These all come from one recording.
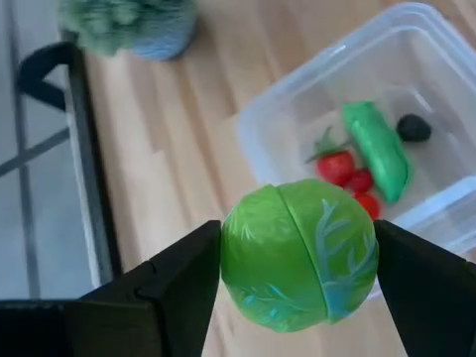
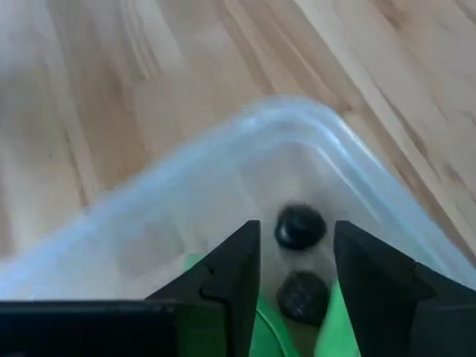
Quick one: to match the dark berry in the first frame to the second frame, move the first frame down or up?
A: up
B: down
B
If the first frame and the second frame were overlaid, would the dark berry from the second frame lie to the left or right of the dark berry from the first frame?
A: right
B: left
B
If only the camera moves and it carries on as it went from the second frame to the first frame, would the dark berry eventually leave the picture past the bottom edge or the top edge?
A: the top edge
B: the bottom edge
A
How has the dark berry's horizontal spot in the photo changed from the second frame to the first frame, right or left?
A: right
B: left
A
